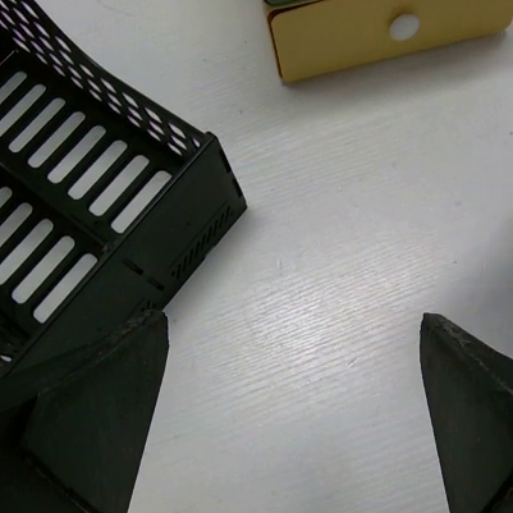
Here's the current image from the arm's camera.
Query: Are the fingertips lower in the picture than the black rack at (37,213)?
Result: Yes.
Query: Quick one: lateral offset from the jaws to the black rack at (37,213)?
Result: 20.1 centimeters to the left.
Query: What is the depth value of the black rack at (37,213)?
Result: 37.7 centimeters.
